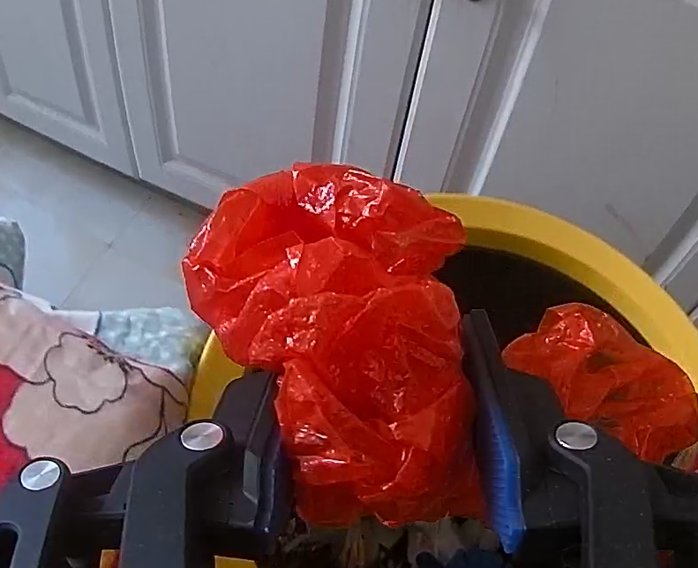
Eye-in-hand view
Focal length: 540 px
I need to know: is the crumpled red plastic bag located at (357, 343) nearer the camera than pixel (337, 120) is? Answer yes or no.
yes
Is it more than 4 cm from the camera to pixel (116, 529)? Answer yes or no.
yes
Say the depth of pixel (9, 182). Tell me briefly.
Approximately 88.6 cm.
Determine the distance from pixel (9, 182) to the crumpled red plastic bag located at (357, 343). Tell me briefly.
Looks like 104.8 cm.
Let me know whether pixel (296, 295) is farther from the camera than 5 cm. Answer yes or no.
yes
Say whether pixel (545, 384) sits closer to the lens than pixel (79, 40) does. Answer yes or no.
yes
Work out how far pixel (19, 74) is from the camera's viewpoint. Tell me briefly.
74.6 cm.
